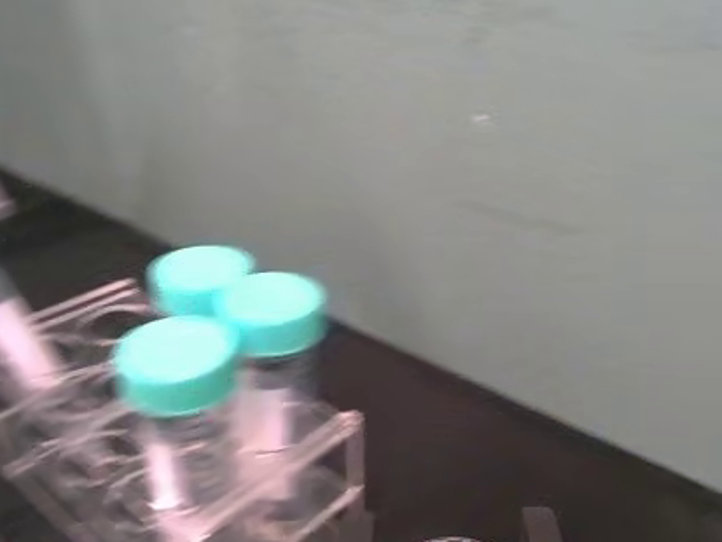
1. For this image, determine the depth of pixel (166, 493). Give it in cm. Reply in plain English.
The z-distance from the camera to pixel (166, 493) is 22.3 cm.
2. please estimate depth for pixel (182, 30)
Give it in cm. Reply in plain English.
The estimated depth of pixel (182, 30) from the camera is 84.9 cm.
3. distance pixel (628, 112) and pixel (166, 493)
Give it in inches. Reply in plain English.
The 3D distance between pixel (628, 112) and pixel (166, 493) comes to 18.2 in.
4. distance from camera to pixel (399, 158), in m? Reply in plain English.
Seen from the camera, pixel (399, 158) lies at a depth of 0.713 m.
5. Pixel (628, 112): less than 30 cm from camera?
No.
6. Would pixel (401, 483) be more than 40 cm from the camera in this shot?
No.
